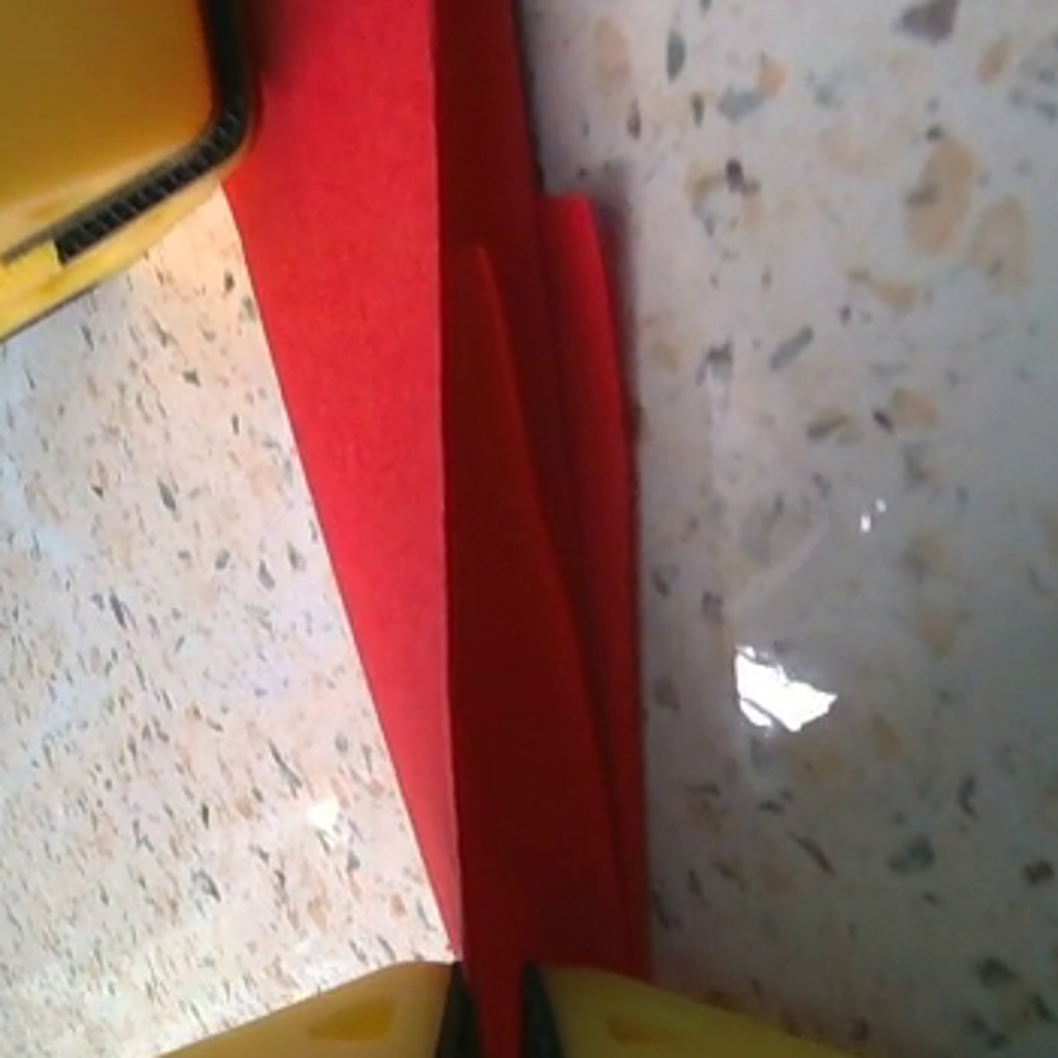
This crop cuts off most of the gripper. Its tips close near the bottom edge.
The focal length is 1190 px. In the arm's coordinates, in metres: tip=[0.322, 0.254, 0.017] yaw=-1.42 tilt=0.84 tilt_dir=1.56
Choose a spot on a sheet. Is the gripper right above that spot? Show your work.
Sheet: pixel (518, 600)
Where the gripper would land: (496, 1020)
Offset right in the image ≈ 0.000 m
Offset up in the image ≈ 0.034 m
Image right, in the arm's axes = (cos(yaw), sin(yaw)) = (cos(-1.42), sin(-1.42)) = (0.150, -0.989)
Image up, in the arm's axes = (-sin(yaw), cos(yaw)) = (0.989, 0.150)
Move = offset right · image right + offset up · image up = 0.000 · (0.150, -0.989) + 0.034 · (0.989, 0.150) = (0.034, 0.005) m
New position = tip + move = (0.322, 0.254) + (0.034, 0.005) = (0.356, 0.259) m
Distance to move = √(0.034² + 0.005²) = 0.034 m
Lined up (within 0.02 m)? 0.034 ≥ 0.02, so no
